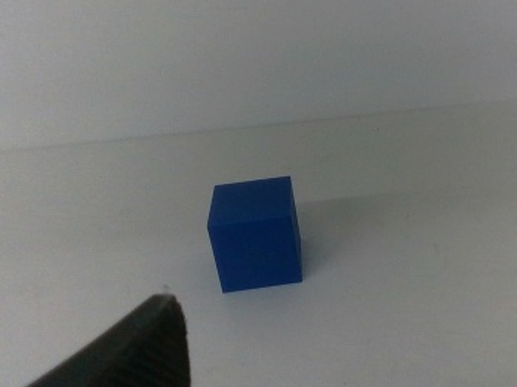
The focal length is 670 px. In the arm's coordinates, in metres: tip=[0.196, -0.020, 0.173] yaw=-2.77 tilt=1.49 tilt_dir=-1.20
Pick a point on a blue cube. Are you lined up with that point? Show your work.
Blue cube: pixel (255, 235)
Spot straight below the gripper: below the picture
Error right in the picture ≈ -0.076 m
Error up in the picture ≈ 0.248 m
Picture right, in the arm's axes = (cos(yaw), sin(yaw)) = (cos(-2.77), sin(-2.77)) = (-0.932, -0.363)
Picture up, in the arm's axes = (-sin(yaw), cos(yaw)) = (0.363, -0.932)
Move = error right · picture right + error up · picture up = -0.076 · (-0.932, -0.363) + 0.248 · (0.363, -0.932) = (0.161, -0.204) m
Target = tip + move = (0.196, -0.020) + (0.161, -0.204) = (0.357, -0.224) m
Distance to move = √(0.161² + (-0.204)²) = 0.260 m
Lined up (within 0.02 m)? 0.260 ≥ 0.02, so no
